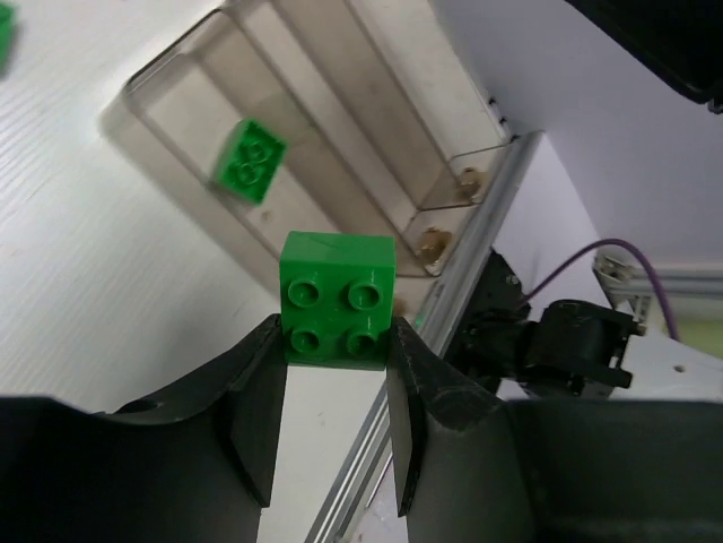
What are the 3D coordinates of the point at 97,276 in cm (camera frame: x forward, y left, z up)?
(25.0, 14.5, 0.0)

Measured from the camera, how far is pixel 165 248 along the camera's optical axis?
10.74 inches

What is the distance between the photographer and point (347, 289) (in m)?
0.127

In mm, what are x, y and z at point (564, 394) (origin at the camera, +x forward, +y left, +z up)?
(367, -176, -99)

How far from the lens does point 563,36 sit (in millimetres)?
454

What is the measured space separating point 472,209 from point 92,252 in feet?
0.937

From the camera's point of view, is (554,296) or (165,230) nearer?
(165,230)

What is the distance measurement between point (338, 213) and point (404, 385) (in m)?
0.277

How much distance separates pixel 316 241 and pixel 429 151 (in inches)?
12.79

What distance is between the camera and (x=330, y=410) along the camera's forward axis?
36.0cm

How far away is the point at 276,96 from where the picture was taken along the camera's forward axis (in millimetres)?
319

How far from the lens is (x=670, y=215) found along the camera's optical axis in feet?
1.910

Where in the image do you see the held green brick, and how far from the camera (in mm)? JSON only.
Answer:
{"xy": [340, 296], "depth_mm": 128}

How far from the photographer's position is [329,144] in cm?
35.0

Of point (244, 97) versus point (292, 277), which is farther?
point (244, 97)

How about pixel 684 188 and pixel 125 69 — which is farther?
pixel 684 188

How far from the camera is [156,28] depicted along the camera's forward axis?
266 millimetres

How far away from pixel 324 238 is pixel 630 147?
53.9cm
